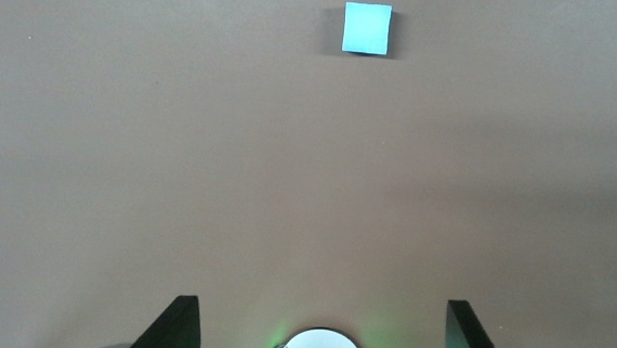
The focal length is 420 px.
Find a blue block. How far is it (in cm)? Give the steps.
Position in the image: (366, 22)
Edges: (364, 52), (368, 4)
Span in pixels = sqrt((368 - 364)^2 + (52 - 4)^2) = 48 px
Actual span: about 6.0 cm
Depth = focal length * actual span / span in pixels = 420 * 6.0 / 48 = 52.5 cm
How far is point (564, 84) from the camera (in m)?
0.608
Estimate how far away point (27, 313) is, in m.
0.752
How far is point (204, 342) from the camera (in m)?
0.754
